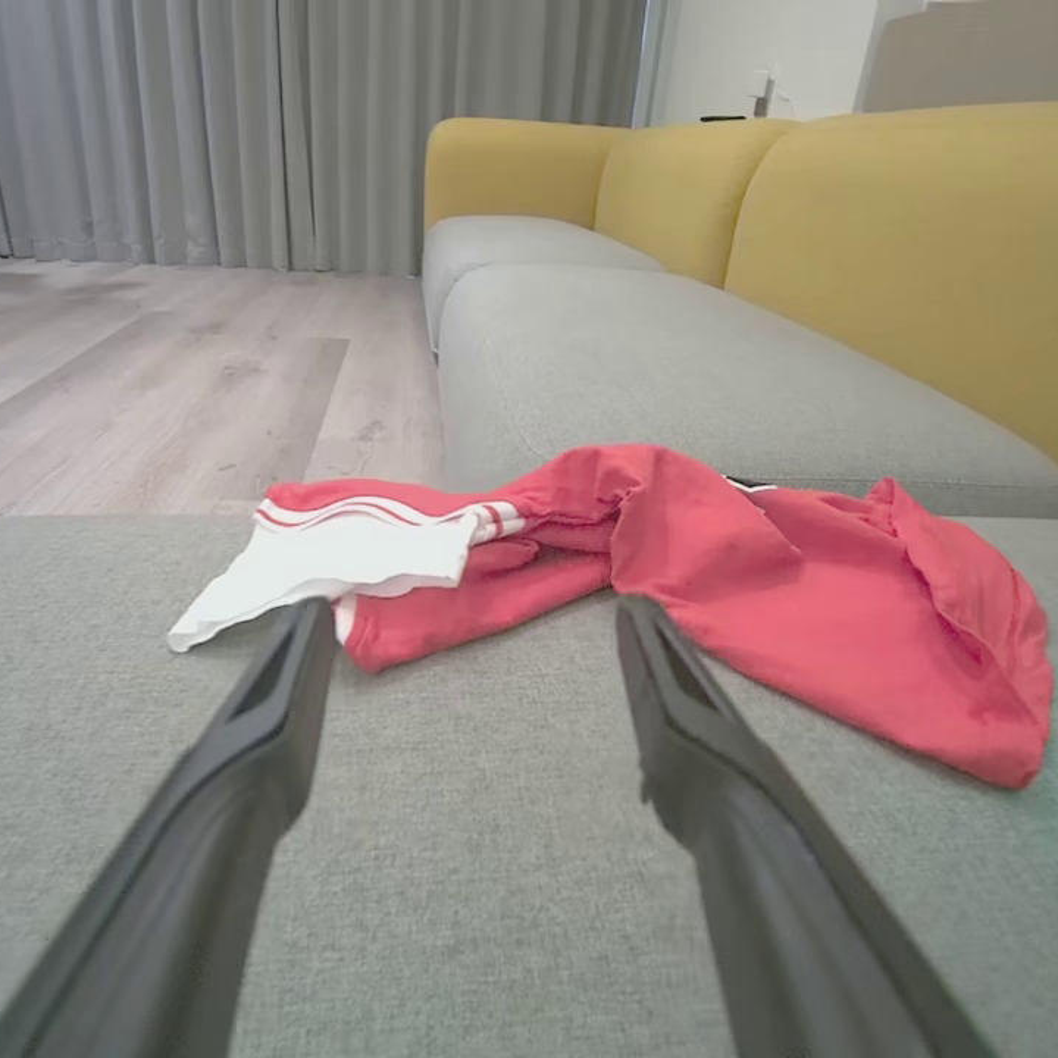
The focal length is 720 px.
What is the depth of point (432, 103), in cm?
310.7
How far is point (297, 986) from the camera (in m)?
0.172
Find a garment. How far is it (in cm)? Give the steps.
Position in the image: (841, 592)
Endpoints: (256, 518), (1043, 648)
Span in the image = sqrt((1043 - 256)**2 + (648 - 518)**2) = 798 px
Physical span ~ 37.1 cm
Depth = focal length * physical span / span in the image = 720 * 37.1 / 798 = 33.5 cm
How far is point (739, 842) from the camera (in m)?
0.071
